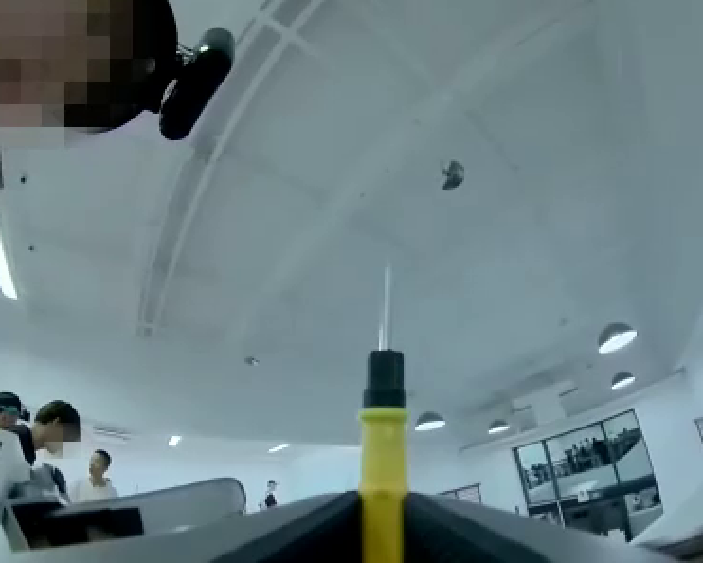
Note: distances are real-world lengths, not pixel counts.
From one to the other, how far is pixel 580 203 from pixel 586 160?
19.00 inches

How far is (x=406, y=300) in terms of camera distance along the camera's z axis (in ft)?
11.237

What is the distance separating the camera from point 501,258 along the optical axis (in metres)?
2.965

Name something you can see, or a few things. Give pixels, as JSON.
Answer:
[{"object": "screwdriver", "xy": [385, 497]}]

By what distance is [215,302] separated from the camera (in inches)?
128.85

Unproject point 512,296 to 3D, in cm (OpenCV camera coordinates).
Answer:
(203.9, 11.8, 332.1)

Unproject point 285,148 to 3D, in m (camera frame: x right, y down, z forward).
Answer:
(-0.509, -1.015, 2.199)

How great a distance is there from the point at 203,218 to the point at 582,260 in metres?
4.053

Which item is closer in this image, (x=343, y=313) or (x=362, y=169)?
(x=362, y=169)

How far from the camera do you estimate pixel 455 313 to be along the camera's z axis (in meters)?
3.563

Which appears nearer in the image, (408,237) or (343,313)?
(408,237)

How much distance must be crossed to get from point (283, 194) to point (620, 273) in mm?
4110

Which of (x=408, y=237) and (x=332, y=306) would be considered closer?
(x=408, y=237)

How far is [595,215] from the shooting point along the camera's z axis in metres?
2.458

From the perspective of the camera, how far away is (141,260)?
2.555 meters

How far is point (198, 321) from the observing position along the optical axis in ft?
11.365

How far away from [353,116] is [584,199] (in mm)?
2308

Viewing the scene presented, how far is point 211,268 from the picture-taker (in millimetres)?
2919
